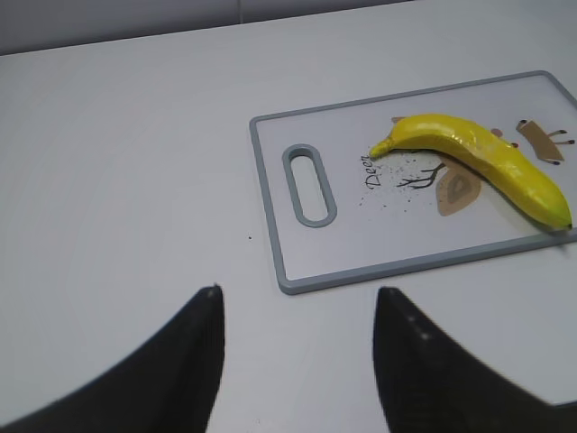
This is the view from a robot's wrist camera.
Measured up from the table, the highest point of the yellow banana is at 38 mm.
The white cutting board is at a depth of 407 mm.
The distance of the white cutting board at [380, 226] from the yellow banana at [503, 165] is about 125 mm.
